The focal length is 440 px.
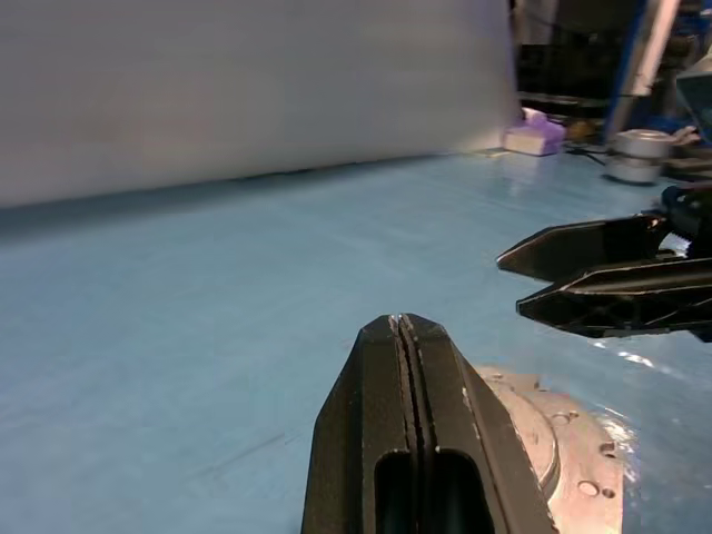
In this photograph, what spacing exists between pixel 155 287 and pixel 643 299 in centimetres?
31.4

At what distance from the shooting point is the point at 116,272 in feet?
1.162

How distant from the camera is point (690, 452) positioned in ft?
0.724

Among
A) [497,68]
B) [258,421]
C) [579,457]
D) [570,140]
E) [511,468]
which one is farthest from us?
[570,140]

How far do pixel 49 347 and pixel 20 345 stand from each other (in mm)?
18

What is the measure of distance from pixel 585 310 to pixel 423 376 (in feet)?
0.311

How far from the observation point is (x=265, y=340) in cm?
28.1

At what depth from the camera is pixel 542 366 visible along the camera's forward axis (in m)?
0.274

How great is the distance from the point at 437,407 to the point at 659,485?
0.200 m

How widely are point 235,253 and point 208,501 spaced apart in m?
0.246

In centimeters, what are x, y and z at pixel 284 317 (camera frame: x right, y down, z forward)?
(-5.1, 3.2, 30.6)

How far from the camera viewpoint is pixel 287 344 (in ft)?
0.914

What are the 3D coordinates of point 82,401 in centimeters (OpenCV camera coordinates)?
(-14.3, 6.7, 22.6)

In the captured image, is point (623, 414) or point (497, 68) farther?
point (497, 68)

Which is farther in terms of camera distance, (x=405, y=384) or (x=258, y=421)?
(x=258, y=421)

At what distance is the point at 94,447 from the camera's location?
0.201 metres

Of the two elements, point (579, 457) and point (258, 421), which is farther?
point (258, 421)

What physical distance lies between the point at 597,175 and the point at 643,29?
1.283 ft

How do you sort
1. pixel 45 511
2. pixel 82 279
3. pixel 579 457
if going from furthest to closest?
pixel 82 279 → pixel 45 511 → pixel 579 457

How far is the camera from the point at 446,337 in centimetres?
8.3

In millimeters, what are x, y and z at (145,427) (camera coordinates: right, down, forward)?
(-104, 76, 213)

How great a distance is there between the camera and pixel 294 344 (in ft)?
0.915

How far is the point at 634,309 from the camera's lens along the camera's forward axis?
137mm
